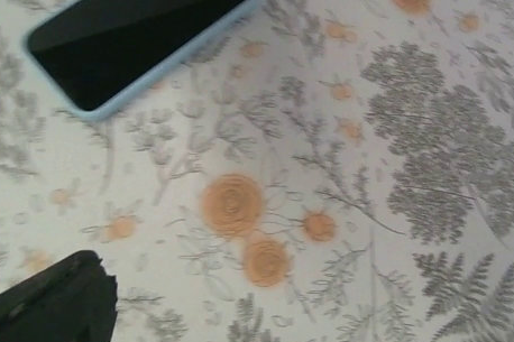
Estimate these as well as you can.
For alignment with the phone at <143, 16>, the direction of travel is left.
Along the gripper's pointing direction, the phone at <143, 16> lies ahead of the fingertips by 238 mm.
